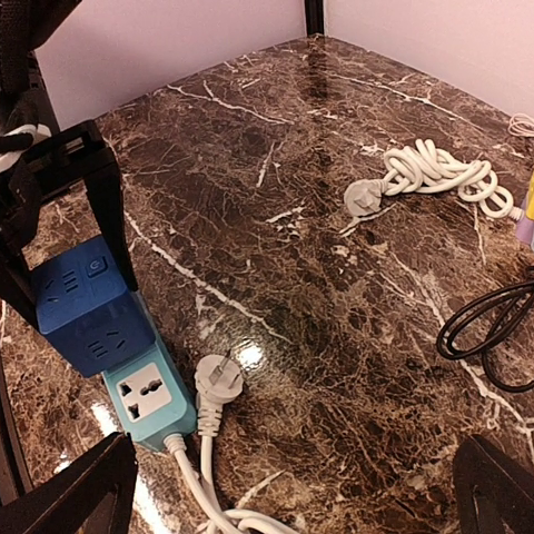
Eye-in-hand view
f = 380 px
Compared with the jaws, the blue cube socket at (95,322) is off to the left.
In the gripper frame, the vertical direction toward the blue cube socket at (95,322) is down.
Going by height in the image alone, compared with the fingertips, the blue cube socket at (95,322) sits higher.
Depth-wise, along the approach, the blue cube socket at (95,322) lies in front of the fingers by 101mm.
